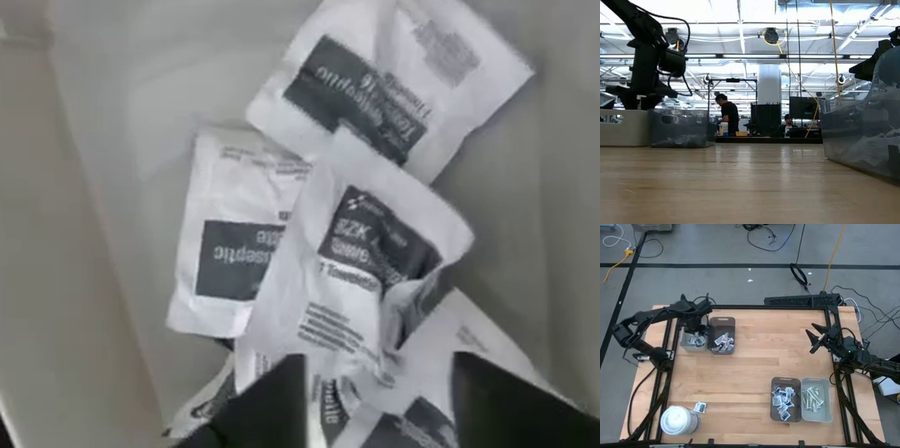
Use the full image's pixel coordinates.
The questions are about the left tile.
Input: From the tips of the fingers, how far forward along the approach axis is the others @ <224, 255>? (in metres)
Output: 0.031 m.
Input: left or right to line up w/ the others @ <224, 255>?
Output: Left.
